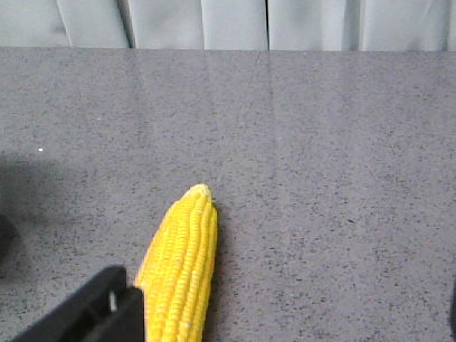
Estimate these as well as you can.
What distance separates the corn from the camera? No need to be exact.
353 millimetres
The corn, relative to the gripper: left side or right side?
left
